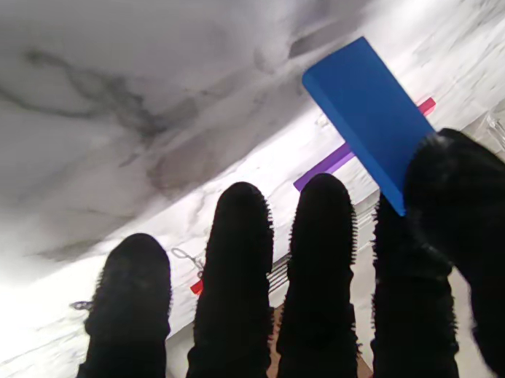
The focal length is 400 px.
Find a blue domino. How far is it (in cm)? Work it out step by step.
Position in the image: (350, 81)
Opposite edges: (350, 146), (412, 101)
Apparent span = √((412 − 350)² + (146 − 101)²) = 77 px
Real span ≈ 1.9 cm
Depth = focal length × real span ÷ apparent span = 400 × 1.9 ÷ 77 = 9.9 cm
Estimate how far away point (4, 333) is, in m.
0.139
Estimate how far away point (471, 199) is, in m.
0.065
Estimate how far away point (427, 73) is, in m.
0.221
